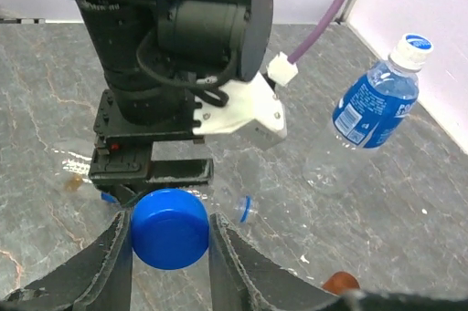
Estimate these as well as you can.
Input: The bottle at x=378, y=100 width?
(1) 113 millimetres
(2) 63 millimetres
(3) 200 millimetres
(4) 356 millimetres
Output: 2
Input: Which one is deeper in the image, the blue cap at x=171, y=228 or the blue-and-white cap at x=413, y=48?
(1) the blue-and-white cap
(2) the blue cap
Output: 1
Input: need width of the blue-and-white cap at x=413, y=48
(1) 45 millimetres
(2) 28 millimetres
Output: 2
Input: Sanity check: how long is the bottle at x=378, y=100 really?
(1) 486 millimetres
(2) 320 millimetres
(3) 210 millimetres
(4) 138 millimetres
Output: 3
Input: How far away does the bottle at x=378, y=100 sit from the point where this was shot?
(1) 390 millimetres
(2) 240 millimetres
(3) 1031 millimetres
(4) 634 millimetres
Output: 1
